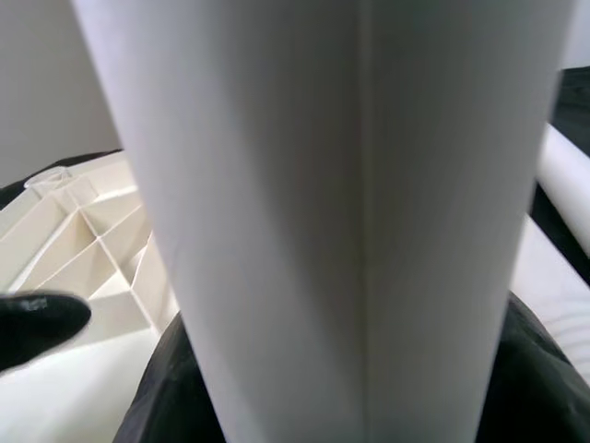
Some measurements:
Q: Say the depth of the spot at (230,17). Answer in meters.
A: 0.038
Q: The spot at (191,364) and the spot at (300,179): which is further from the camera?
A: spot at (191,364)
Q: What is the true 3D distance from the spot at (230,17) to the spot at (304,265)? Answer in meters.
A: 0.030
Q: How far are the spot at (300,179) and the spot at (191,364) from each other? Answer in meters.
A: 0.042
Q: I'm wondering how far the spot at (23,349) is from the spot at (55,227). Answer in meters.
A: 0.264
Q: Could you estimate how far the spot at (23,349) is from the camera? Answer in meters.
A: 0.139
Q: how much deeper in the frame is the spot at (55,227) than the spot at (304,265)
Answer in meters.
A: 0.316
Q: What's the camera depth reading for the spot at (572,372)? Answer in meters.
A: 0.061
